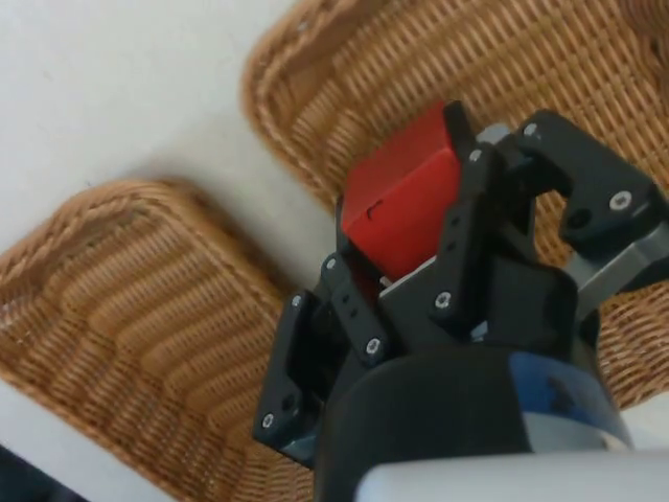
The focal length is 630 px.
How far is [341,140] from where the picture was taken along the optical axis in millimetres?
321

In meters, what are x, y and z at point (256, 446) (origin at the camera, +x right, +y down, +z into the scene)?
(-0.066, 0.151, 0.525)

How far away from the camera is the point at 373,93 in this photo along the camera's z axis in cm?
32.7

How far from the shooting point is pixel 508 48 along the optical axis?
1.008 ft

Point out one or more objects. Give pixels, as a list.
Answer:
- cube [404, 198]

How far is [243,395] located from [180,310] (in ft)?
0.301

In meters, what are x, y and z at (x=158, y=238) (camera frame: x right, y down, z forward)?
(-0.113, -0.015, 0.405)

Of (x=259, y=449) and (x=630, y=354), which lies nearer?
(x=630, y=354)

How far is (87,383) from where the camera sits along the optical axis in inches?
17.64

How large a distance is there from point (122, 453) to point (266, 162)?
0.788ft

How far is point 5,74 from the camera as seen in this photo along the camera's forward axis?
1.167 feet

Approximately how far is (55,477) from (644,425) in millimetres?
513

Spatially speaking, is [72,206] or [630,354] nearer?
[72,206]

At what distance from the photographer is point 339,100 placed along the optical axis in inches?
12.85

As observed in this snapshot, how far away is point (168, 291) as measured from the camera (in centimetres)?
42.9

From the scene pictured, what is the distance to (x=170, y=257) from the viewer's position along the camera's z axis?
0.412 meters

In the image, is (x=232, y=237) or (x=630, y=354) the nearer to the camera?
(x=232, y=237)

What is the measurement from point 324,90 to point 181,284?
17.7 cm
